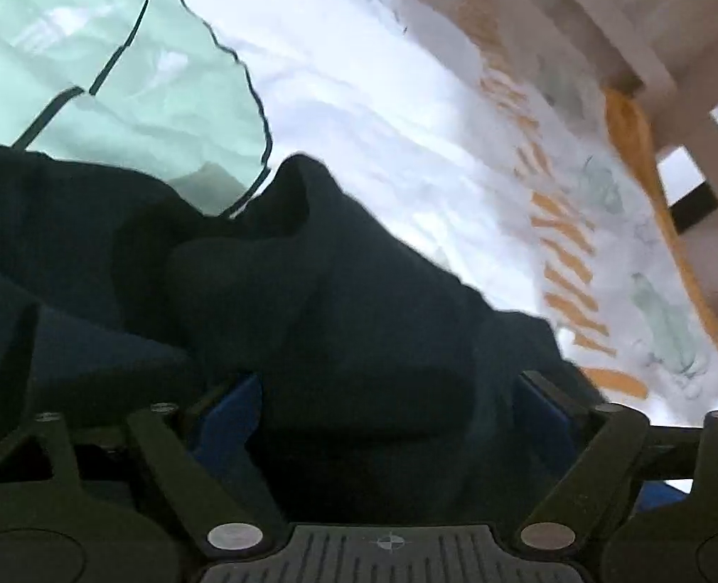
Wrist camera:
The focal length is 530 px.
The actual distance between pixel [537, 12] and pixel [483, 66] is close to 39 centimetres.
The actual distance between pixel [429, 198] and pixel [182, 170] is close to 18 centimetres.
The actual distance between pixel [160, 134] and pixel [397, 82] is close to 24 centimetres.
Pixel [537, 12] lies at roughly 86 centimetres from the camera.
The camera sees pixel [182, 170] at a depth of 22 centimetres.
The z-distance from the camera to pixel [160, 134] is 22 centimetres.
